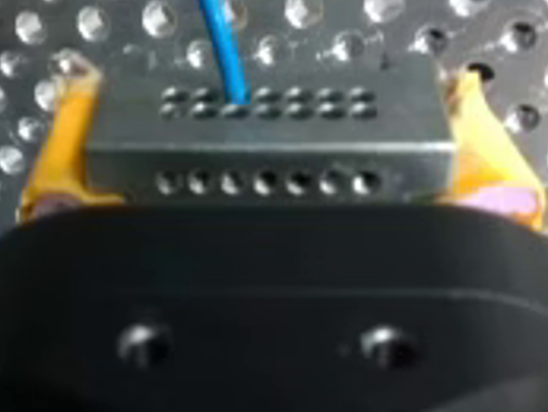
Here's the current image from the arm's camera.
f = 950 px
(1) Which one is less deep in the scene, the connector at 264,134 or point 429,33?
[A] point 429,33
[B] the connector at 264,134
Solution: B
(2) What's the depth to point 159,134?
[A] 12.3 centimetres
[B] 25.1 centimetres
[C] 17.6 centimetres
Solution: A
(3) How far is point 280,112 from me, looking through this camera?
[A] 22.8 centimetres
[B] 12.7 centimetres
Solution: B
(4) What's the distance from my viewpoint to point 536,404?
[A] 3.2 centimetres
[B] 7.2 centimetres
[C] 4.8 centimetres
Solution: B
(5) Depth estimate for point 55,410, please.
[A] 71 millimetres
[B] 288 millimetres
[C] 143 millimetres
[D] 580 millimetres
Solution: A
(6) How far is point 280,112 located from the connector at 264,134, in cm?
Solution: 0.6 centimetres
